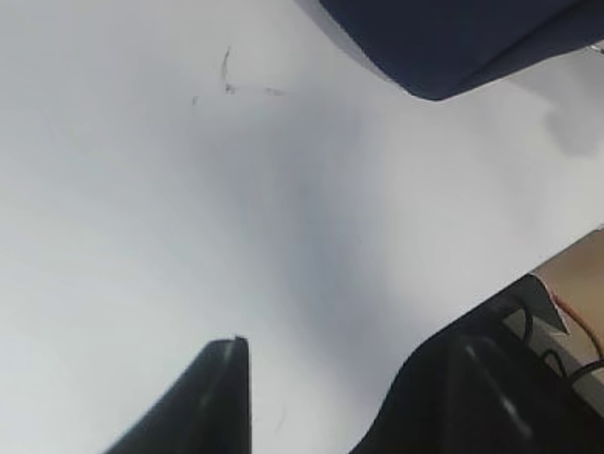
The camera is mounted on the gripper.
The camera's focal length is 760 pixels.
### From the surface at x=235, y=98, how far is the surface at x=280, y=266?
About 8.1cm.

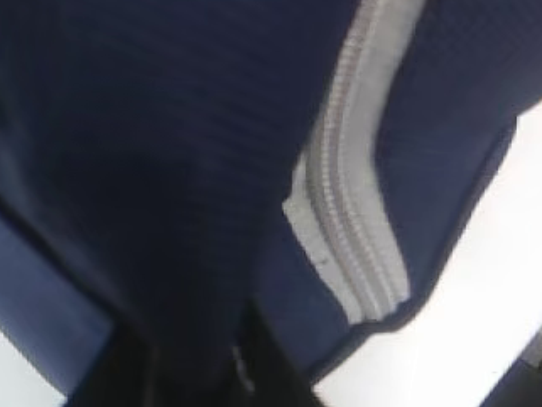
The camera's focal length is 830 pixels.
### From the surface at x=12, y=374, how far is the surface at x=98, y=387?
About 21.7cm.

